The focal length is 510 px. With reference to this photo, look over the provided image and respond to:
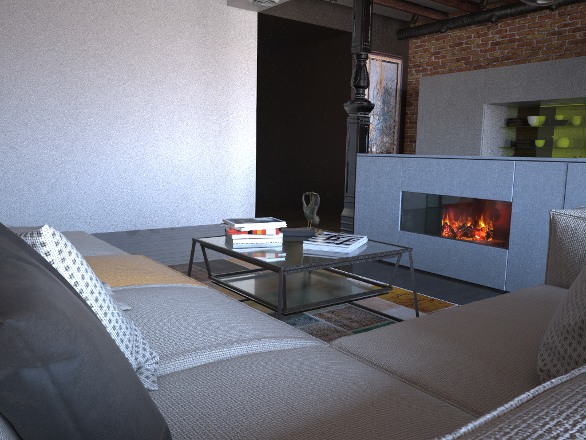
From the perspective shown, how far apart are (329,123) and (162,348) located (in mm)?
6386

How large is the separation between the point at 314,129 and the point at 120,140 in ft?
10.5

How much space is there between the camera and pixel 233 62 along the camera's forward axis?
5719 mm

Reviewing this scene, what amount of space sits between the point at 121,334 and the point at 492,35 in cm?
660

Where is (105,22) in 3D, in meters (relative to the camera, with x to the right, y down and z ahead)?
(-1.79, -1.92, 4.85)

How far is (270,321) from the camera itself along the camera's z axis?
4.67ft

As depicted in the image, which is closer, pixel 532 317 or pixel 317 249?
pixel 532 317

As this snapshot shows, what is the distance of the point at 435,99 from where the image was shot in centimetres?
623

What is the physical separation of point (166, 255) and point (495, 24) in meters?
4.97

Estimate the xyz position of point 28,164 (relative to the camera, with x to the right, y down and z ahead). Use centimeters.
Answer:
(-240, -53, 461)

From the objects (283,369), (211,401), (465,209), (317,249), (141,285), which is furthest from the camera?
(465,209)

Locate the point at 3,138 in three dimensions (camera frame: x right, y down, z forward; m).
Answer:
(-2.55, -0.75, 4.46)

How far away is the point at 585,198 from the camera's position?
2.75 m

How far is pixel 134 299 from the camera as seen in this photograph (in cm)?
143

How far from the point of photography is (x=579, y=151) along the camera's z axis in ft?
17.2

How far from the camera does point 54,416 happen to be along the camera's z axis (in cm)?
50

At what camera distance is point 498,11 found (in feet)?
19.5

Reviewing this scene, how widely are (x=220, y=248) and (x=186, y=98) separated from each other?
355 centimetres

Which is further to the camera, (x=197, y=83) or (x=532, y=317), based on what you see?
(x=197, y=83)

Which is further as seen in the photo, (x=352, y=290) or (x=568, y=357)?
(x=352, y=290)

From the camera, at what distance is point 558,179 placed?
285cm

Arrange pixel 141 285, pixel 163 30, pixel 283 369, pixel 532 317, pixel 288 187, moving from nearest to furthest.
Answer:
pixel 283 369
pixel 532 317
pixel 141 285
pixel 163 30
pixel 288 187

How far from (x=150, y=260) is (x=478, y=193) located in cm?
213
